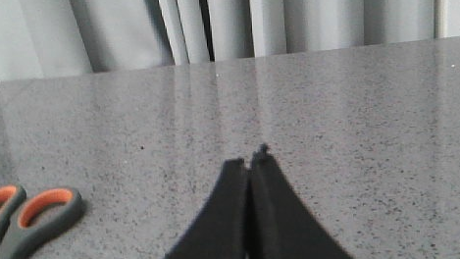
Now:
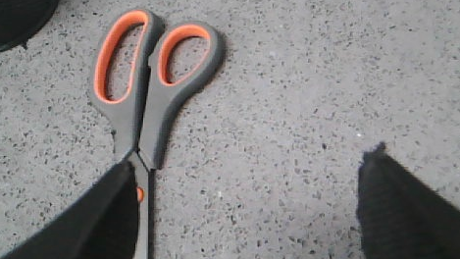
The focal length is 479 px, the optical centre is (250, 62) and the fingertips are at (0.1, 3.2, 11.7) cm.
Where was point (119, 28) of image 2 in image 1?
out of view
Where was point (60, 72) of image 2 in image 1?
out of view
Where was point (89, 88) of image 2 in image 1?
out of view
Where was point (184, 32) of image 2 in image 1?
[49, 196]
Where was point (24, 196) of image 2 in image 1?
out of view
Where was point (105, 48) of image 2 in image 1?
out of view
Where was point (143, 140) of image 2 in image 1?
out of view
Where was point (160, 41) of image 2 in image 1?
[25, 202]
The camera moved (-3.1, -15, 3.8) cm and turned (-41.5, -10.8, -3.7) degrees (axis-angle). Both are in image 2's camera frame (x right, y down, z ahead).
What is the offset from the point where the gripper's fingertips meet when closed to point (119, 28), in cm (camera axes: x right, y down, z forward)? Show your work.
In image 1: out of view, so can't triangulate
Depth: about 30.3 cm
Right of the camera = (x - centre x) * depth / focal length = (119 - 250) * 30.3 / 479 = -8.3 cm
Down from the camera = (y - centre y) * depth / focal length = (28 - 62) * 30.3 / 479 = -2.2 cm
From the fingertips = (right, down, depth) - fingertips = (-8.3, -2.2, 30.3) - (0.1, 3.2, 11.7) = (-8.4, -5.4, 18.6) cm
Between the fingers? no
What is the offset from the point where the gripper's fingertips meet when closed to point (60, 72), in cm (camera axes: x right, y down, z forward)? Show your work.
In image 1: out of view, so can't triangulate
Depth: about 30.3 cm
Right of the camera = (x - centre x) * depth / focal length = (60 - 250) * 30.3 / 479 = -12.0 cm
Down from the camera = (y - centre y) * depth / focal length = (72 - 62) * 30.3 / 479 = 0.6 cm
From the fingertips = (right, down, depth) - fingertips = (-12.0, 0.6, 30.3) - (0.1, 3.2, 11.7) = (-12.1, -2.6, 18.6) cm
Between the fingers? no
